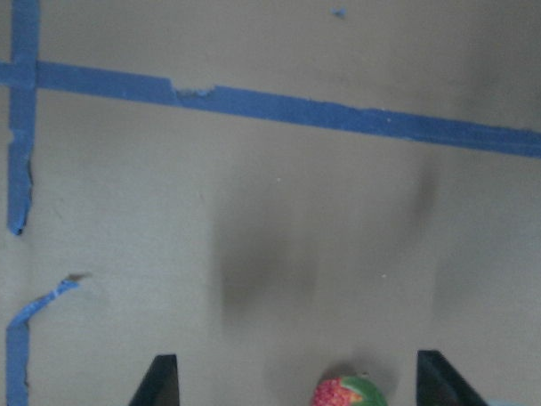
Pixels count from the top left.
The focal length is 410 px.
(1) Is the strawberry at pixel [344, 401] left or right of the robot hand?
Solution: Right for the strawberry at pixel [344, 401].
